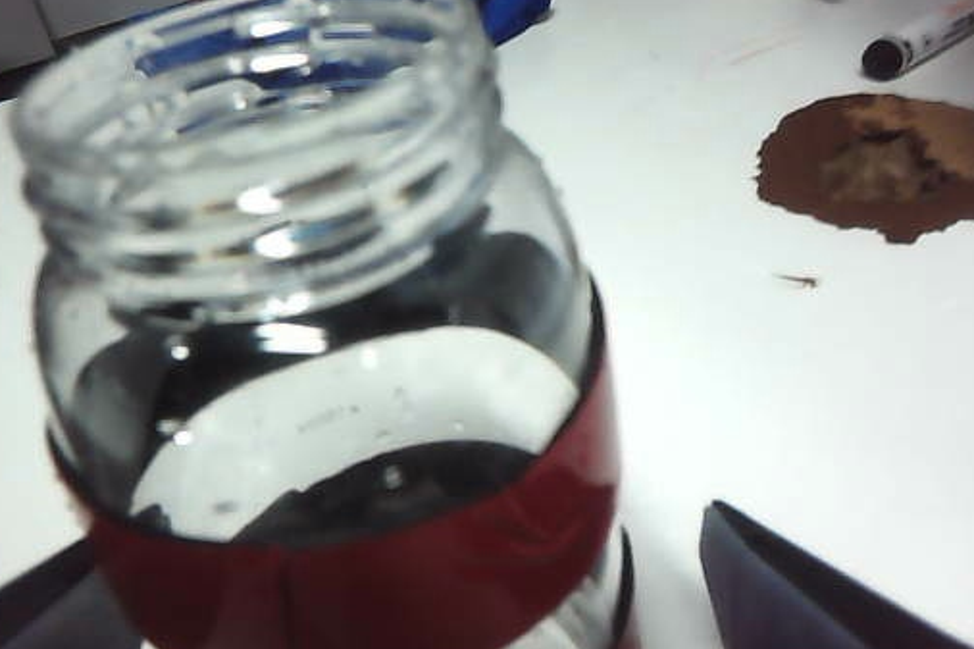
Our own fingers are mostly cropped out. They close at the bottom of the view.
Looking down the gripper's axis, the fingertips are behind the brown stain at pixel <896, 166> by 211mm.
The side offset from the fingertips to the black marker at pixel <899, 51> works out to 191mm to the right.
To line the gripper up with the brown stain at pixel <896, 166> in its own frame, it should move 164mm to the right and 34mm down.
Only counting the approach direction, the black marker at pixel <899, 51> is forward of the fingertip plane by 281mm.
